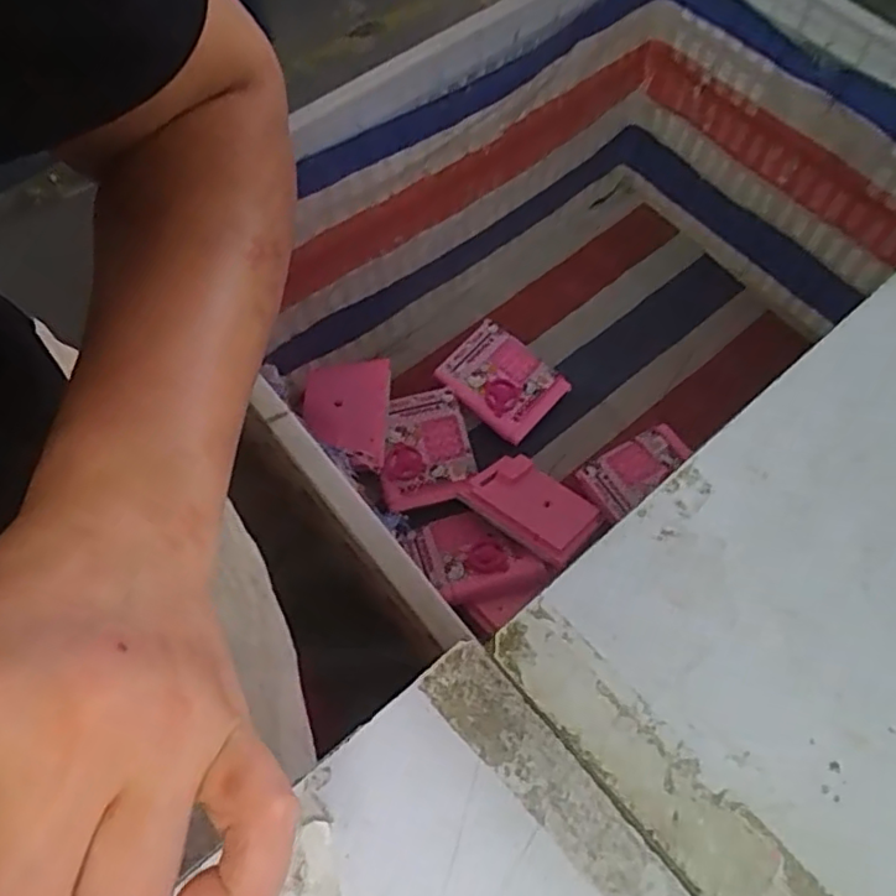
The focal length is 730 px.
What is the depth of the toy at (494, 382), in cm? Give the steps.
Edge pixels: (461, 343), (542, 419)
True size ≈ 16.1 cm
Apparent size = √((542 − 461)² + (419 − 343)²) = 111 px
Distance = focal length × true size ÷ apparent size = 730 × 16.1 ÷ 111 = 105.9 cm
